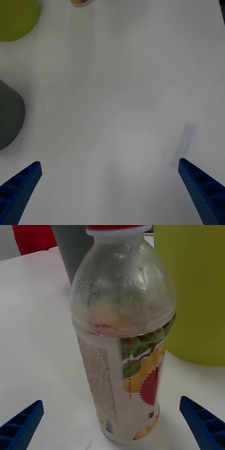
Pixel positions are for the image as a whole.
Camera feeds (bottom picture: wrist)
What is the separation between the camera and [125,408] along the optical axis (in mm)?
139

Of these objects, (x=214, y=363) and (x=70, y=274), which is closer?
(x=214, y=363)

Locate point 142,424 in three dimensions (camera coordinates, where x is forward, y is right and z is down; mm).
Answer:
(159, 27, 78)

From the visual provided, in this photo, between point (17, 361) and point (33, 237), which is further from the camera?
point (33, 237)

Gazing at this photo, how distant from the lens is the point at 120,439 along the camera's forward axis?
0.17 meters

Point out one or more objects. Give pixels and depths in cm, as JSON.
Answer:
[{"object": "bottle", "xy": [123, 335], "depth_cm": 9.6}]

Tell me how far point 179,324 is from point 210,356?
0.06 metres

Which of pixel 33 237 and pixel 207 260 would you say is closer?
pixel 207 260

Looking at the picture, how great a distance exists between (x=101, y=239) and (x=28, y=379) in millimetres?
231

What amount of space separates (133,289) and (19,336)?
32.3cm

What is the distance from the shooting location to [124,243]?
8.6cm

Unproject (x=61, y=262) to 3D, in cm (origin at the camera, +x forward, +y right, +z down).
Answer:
(73.9, -19.7, -29.2)

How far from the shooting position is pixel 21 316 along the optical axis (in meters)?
0.42

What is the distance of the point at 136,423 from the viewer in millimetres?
155

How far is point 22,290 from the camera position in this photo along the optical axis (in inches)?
21.58

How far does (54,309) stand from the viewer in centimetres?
43.8

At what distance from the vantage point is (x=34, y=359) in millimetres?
294

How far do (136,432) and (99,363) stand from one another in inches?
3.65
